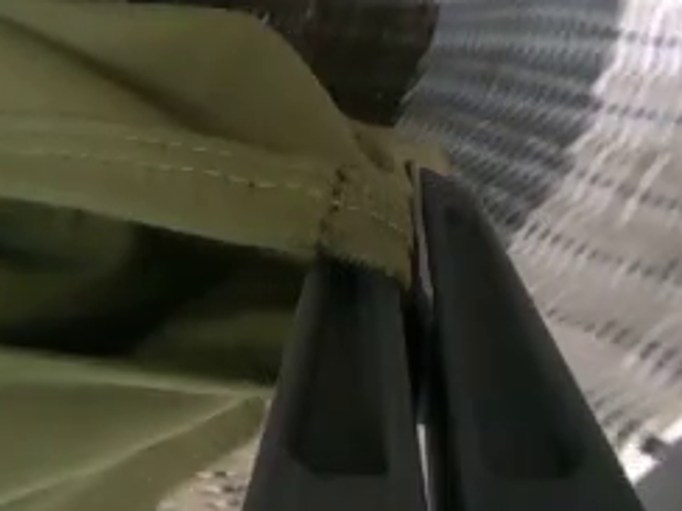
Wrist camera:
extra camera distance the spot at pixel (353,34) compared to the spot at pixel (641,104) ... 192 millimetres.
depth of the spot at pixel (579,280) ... 402 millimetres.
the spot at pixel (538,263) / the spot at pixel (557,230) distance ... 20 millimetres.
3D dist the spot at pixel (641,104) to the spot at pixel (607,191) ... 43 millimetres.
